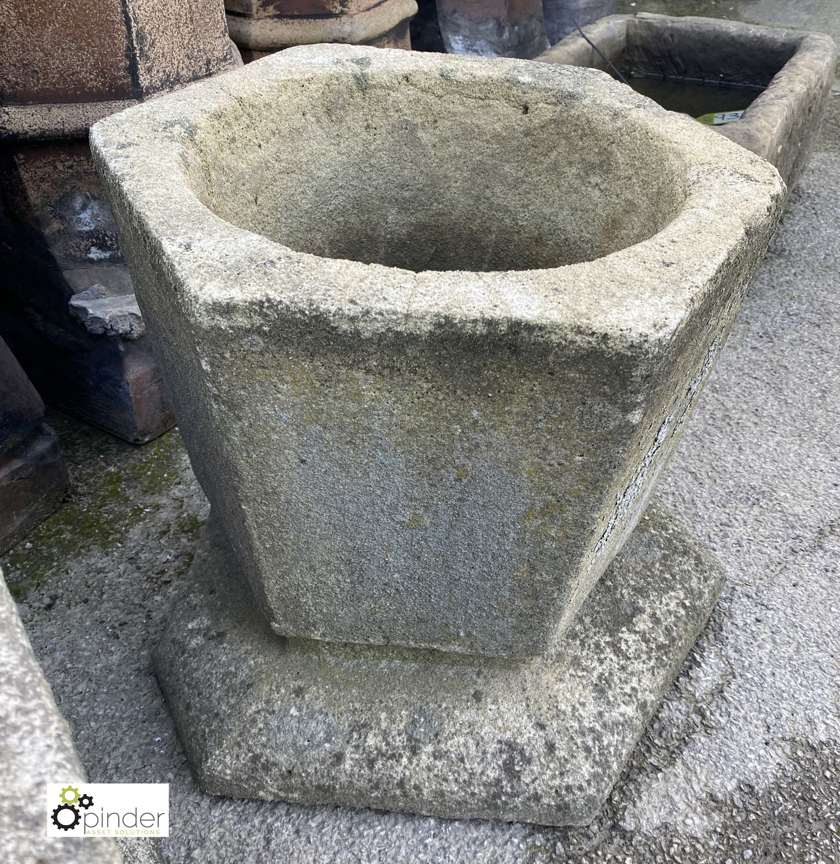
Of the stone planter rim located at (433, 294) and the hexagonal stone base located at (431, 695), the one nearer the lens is the stone planter rim.
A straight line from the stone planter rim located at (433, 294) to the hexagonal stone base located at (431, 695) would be 40.9cm long.
